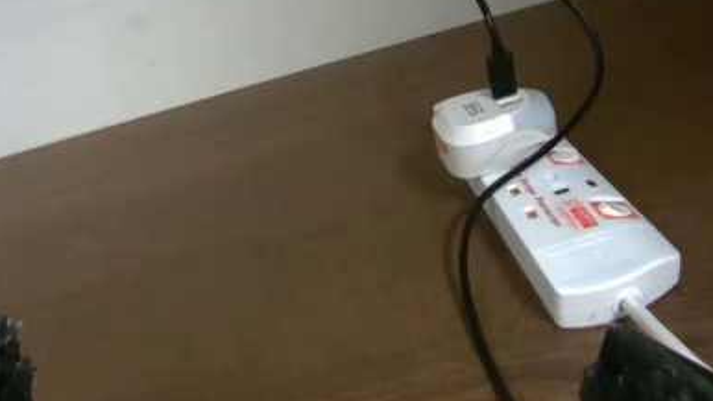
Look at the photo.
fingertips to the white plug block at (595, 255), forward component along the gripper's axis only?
16.7 centimetres

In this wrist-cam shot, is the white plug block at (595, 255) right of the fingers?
yes

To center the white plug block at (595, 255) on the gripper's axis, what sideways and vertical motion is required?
13.6 centimetres to the right / 10.3 centimetres down

